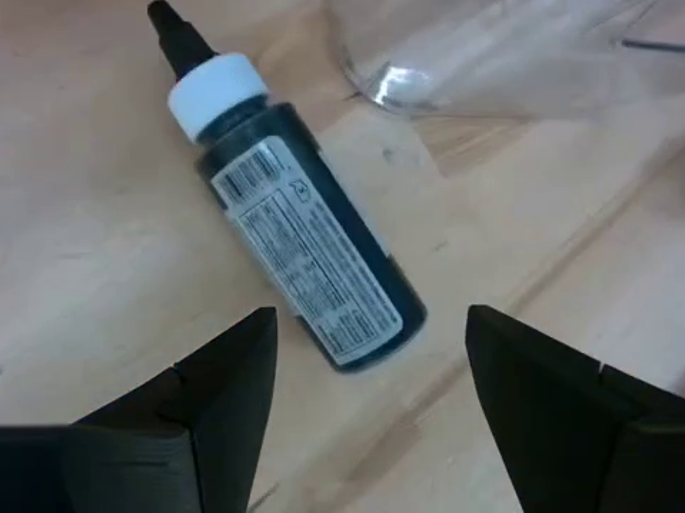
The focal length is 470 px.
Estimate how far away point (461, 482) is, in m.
0.17
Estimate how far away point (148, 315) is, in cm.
13.9
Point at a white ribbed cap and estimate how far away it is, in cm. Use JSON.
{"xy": [222, 82], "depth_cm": 12.5}
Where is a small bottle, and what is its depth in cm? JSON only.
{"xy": [336, 276], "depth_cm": 12.6}
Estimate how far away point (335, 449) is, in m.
0.15
